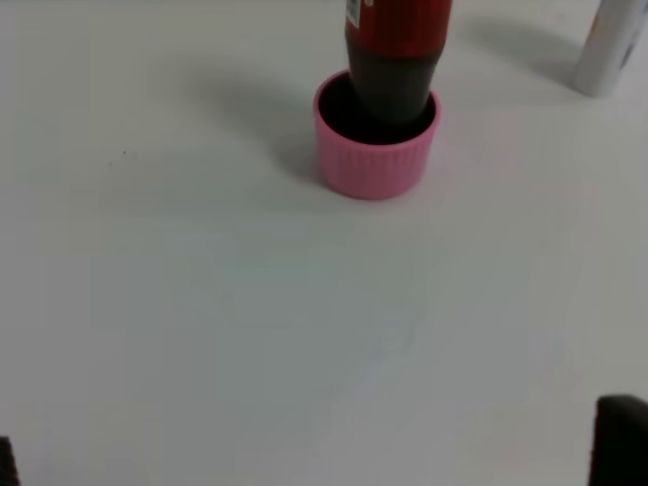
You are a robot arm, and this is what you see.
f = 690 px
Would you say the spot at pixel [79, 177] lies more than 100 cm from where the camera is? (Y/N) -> N.
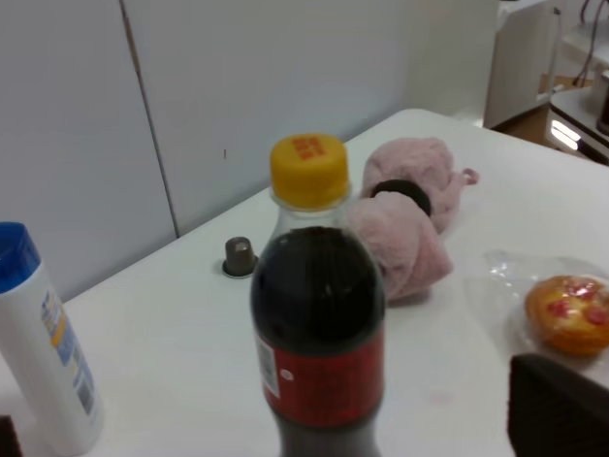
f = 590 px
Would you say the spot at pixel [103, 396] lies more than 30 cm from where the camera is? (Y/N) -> Y.
